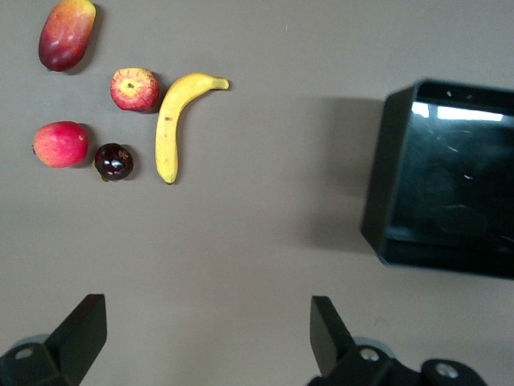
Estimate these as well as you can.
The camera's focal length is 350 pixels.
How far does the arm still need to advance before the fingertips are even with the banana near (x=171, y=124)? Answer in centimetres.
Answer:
Approximately 39.2 centimeters.
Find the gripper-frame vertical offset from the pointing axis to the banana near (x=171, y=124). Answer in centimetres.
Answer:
Up: 11.9 centimeters.
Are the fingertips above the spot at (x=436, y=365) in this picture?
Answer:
Yes.
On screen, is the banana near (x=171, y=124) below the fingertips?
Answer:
No.
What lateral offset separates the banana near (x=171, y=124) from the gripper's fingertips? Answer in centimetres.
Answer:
Left: 8.1 centimeters.
